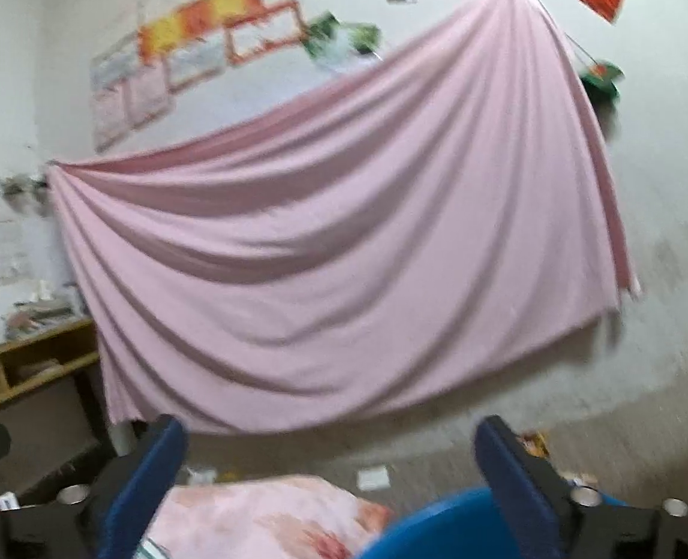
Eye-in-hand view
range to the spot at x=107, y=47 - 113.0 centimetres
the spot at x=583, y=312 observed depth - 90.1 centimetres
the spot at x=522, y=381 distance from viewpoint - 103.3 centimetres
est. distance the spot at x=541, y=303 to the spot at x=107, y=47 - 192.3 centimetres
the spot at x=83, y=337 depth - 110.5 centimetres
